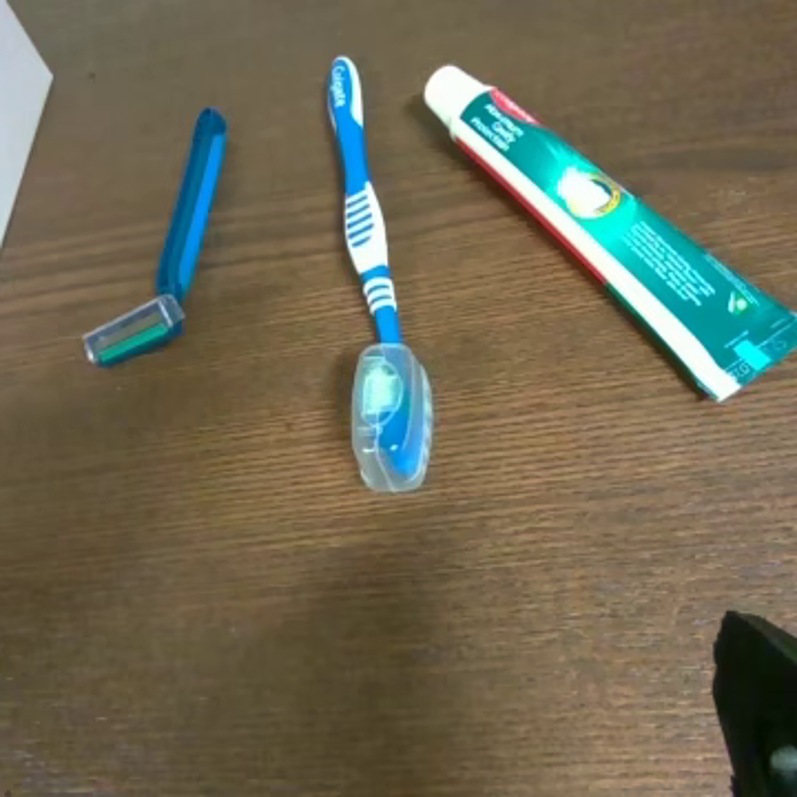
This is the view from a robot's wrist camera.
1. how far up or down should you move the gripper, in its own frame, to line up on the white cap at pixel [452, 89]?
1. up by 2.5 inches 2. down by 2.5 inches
1
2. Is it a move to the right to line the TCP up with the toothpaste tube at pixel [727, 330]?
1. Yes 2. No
1
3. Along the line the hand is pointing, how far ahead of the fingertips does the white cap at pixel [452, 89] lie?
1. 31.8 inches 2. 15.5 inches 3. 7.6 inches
3
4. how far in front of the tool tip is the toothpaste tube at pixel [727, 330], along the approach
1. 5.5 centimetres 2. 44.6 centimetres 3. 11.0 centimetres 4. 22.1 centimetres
3
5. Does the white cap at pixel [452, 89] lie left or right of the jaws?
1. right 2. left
1
